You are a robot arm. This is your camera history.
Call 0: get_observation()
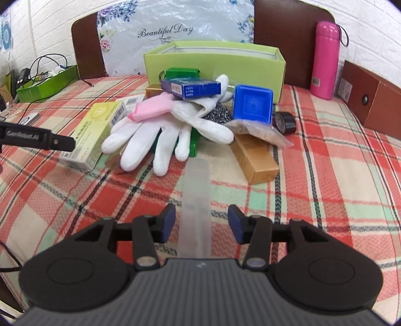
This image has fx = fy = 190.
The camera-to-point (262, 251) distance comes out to 63 mm.
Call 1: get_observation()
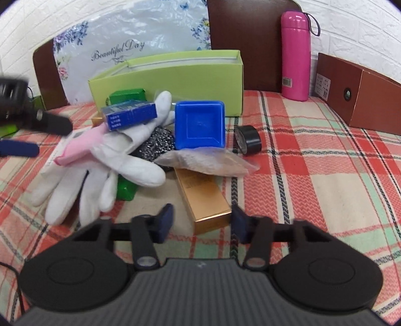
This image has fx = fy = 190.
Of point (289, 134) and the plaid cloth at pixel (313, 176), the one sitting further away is point (289, 134).
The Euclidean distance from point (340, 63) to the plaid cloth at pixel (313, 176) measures 250 mm.
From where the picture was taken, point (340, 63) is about 242 mm away.
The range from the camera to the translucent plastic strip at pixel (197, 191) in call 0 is 197 mm.
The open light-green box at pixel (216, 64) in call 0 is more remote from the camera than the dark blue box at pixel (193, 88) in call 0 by 80 mm.
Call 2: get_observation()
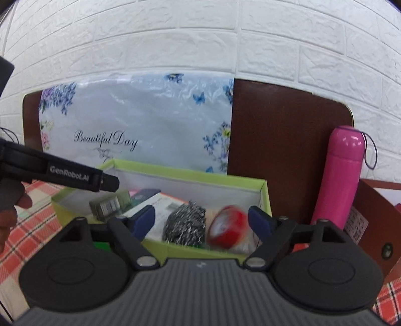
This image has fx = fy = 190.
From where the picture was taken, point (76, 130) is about 332 mm away.
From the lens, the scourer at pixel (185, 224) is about 181 mm away.
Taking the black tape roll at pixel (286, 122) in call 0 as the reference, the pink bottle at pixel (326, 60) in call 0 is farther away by 54 mm.
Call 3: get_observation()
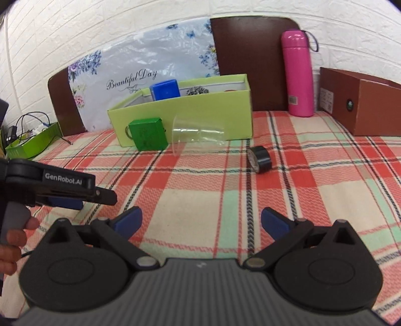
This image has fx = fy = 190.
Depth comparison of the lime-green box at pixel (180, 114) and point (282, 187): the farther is the lime-green box at pixel (180, 114).
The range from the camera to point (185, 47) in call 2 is 267 mm.
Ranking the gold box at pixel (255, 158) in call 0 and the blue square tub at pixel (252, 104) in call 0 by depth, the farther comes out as the blue square tub.
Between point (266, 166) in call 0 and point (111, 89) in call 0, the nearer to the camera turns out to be point (266, 166) in call 0.
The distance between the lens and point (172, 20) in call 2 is 254 mm.
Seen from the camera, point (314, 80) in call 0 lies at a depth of 358 mm.
